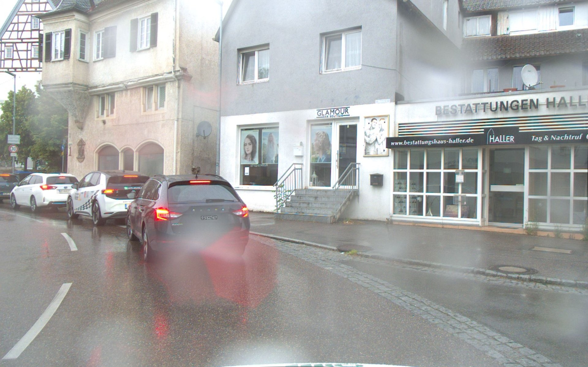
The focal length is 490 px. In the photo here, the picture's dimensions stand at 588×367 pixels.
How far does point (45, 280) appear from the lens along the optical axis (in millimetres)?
7287

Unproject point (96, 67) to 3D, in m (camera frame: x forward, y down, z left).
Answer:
(25.39, -5.54, 10.40)

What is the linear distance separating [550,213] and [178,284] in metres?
9.85

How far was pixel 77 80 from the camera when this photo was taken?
25.2m

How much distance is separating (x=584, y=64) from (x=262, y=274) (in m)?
20.6

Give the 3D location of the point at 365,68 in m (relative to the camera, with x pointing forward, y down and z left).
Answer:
(16.41, -3.56, -2.20)

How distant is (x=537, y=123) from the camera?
44.4ft

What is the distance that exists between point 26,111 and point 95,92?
69.4 feet

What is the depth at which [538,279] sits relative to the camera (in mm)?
7700

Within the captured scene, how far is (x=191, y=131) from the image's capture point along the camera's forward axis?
22212 mm

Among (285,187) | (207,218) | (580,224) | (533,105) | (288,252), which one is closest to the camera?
(207,218)

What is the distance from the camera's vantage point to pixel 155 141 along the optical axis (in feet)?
74.9

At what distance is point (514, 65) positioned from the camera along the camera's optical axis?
23.2 metres

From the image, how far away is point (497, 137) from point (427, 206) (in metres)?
2.80

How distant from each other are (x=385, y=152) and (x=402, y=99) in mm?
1709

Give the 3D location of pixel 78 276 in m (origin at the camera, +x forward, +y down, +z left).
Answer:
(7.46, 1.39, 3.32)

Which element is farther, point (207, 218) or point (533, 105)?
point (533, 105)

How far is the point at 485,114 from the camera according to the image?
1424 cm

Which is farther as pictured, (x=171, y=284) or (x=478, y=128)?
(x=478, y=128)

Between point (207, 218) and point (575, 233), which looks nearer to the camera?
point (207, 218)

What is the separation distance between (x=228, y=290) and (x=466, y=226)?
8310mm

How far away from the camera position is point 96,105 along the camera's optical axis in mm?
26046

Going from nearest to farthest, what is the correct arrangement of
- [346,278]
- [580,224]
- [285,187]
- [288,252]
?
[346,278] < [288,252] < [580,224] < [285,187]
